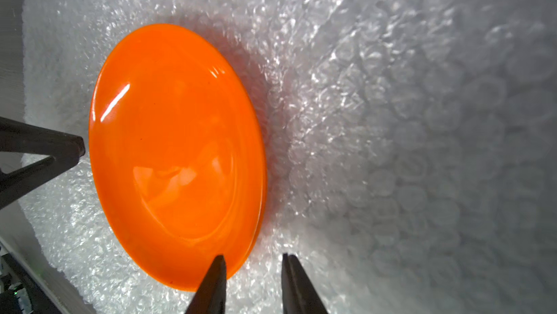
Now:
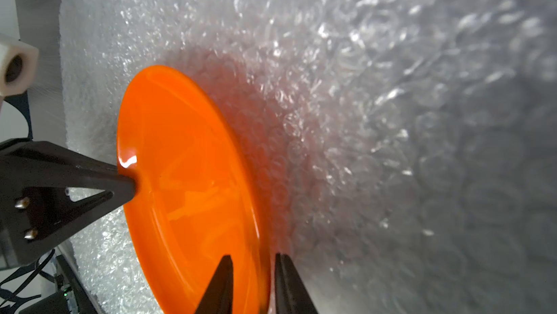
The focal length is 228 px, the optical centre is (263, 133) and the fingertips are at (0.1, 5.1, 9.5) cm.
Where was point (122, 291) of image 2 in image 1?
[93, 261]
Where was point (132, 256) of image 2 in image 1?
[104, 226]
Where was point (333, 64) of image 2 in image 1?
[307, 15]
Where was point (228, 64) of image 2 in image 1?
[218, 24]
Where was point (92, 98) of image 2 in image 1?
[61, 65]
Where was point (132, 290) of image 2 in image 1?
[105, 259]
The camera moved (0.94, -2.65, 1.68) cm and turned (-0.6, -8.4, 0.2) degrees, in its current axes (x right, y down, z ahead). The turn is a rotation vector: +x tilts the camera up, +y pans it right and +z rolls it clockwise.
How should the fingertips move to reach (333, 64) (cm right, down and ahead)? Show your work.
Same point in image 1: (307, 15)
Lens distortion: small, but non-square pixels can throw off triangulation
Depth by eye ≈ 8.3 cm
Right of the camera ≈ 2.6 cm
Down from the camera ≈ -2.3 cm
From the fingertips = (right, down, depth) - fingertips = (2.6, -2.3, 8.3) - (0.1, 5.1, 9.5) = (2.5, -7.4, -1.2) cm
Is that point where the fingertips would close? no
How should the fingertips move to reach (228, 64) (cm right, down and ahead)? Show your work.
Same point in image 1: (218, 24)
Lens distortion: small, but non-square pixels can throw off triangulation
Depth by eye ≈ 11.6 cm
Right of the camera ≈ -1.8 cm
Down from the camera ≈ -3.3 cm
From the fingertips = (right, down, depth) - fingertips = (-1.8, -3.3, 11.6) - (0.1, 5.1, 9.5) = (-1.9, -8.4, 2.1) cm
Is that point where the fingertips would close? no
